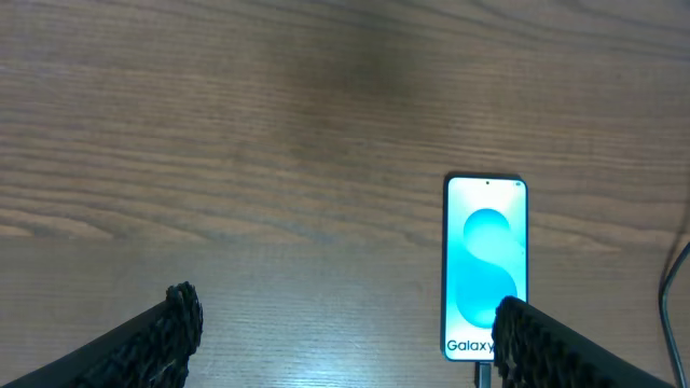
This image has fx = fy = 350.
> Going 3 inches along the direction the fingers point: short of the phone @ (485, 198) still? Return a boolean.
True
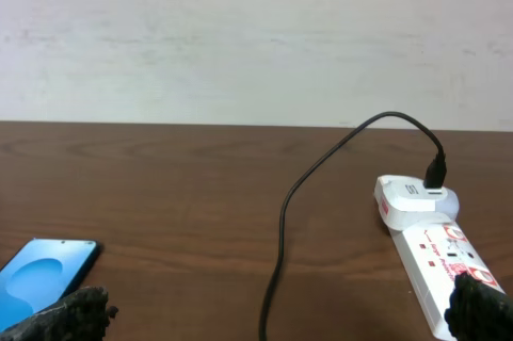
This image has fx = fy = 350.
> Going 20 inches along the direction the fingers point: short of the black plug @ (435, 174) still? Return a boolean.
False
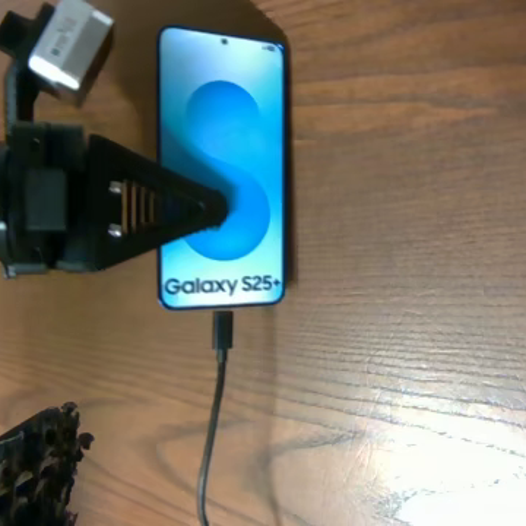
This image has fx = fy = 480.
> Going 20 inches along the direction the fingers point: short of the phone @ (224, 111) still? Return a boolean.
False
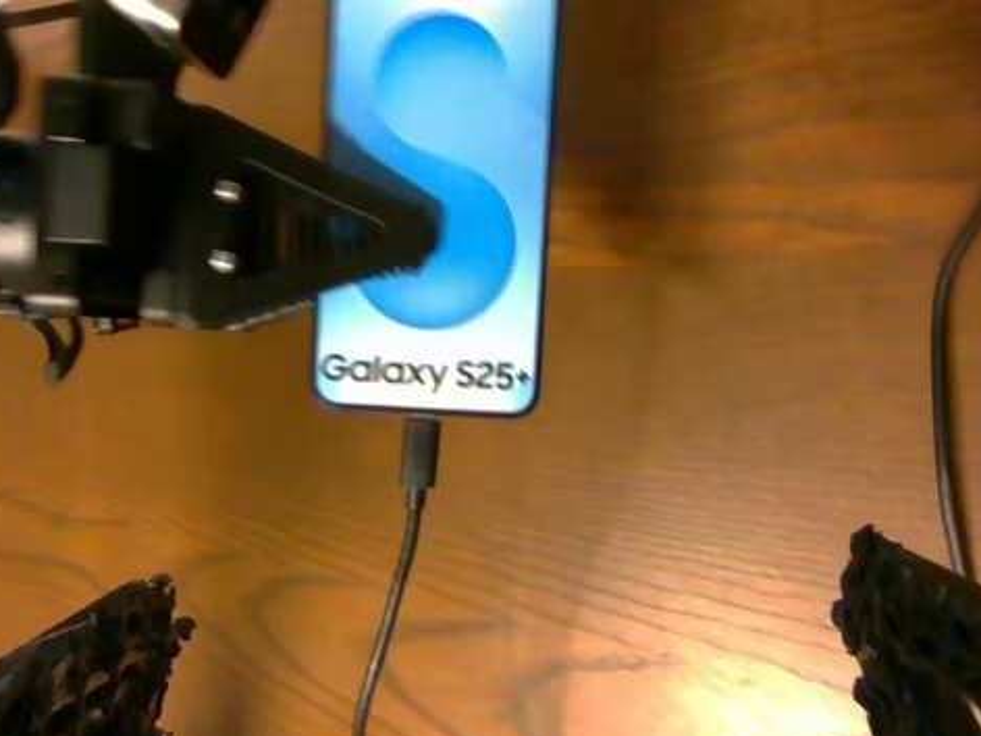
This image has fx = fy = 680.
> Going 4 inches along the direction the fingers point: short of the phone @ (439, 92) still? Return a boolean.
True
